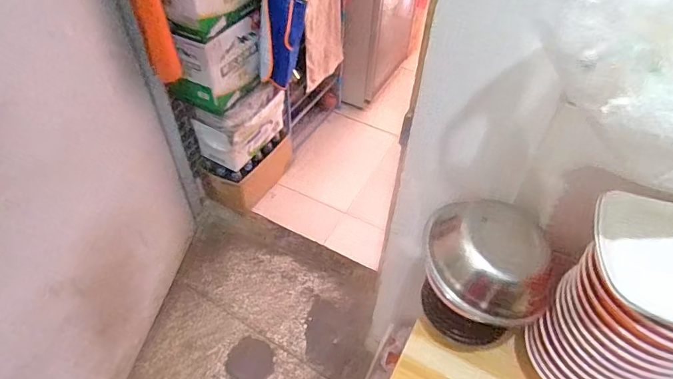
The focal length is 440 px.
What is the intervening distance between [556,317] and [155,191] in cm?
130.2

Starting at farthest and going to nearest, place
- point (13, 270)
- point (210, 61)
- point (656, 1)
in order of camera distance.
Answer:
point (210, 61)
point (13, 270)
point (656, 1)

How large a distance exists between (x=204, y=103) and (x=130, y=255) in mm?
565

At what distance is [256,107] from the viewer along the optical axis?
1711 mm

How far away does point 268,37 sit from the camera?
5.078 feet

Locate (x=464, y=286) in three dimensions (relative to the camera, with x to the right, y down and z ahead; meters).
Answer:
(0.207, 0.156, 0.704)

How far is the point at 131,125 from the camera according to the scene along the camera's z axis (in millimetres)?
1360

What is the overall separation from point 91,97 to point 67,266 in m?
0.451

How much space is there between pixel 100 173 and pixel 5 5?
1.412 ft

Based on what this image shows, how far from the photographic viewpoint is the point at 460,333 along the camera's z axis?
0.891m

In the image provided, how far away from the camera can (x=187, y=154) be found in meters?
1.831

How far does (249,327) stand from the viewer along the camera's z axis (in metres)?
1.689

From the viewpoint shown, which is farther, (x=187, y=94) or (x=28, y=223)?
(x=187, y=94)

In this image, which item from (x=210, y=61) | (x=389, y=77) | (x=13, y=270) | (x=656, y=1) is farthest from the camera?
(x=389, y=77)

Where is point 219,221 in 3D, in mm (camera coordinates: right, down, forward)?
(-515, 142, 1922)

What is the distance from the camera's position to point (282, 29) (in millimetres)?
1537

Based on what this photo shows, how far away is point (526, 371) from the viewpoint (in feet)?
2.797

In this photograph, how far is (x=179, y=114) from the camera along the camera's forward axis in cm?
169.2

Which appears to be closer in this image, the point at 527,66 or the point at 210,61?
the point at 527,66

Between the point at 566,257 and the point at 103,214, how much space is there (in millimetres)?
1144

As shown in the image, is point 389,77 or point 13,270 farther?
point 389,77

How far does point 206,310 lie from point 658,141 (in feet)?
5.324

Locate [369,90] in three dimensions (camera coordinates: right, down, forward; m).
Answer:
(0.194, -0.583, 2.570)
